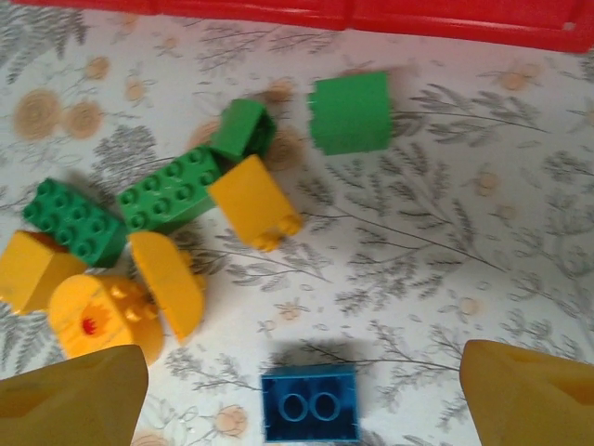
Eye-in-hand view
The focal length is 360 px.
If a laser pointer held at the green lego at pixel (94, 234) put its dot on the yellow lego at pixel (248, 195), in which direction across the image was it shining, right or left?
Right

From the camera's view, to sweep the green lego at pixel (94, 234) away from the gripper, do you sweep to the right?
No

